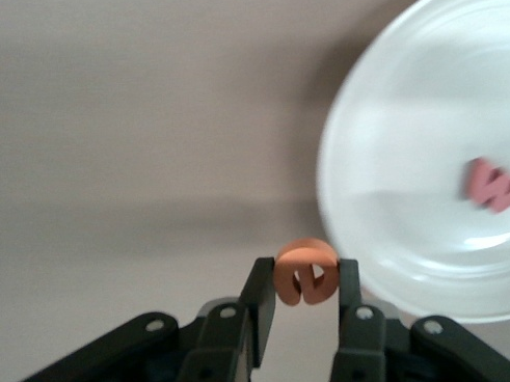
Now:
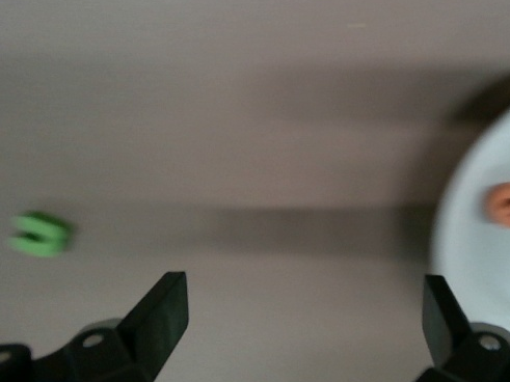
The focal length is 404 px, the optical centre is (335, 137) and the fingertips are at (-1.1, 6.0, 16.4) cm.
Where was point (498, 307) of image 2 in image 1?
[408, 253]
